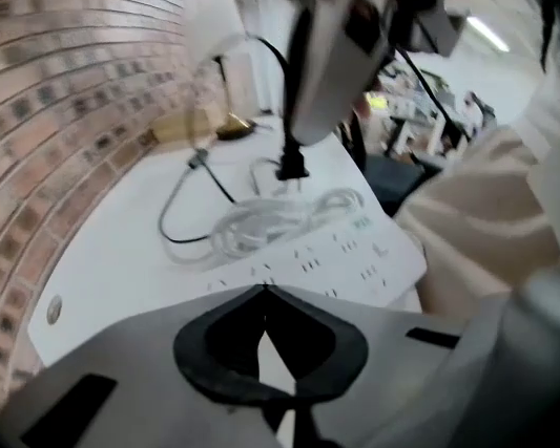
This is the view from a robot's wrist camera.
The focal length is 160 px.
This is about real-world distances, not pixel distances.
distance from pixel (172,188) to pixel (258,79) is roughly three hundred sixty centimetres
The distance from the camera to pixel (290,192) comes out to twenty-five centimetres.
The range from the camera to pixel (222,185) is twenty-seven centimetres.
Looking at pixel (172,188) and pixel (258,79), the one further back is pixel (258,79).
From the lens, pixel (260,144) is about thirty-seven centimetres away.
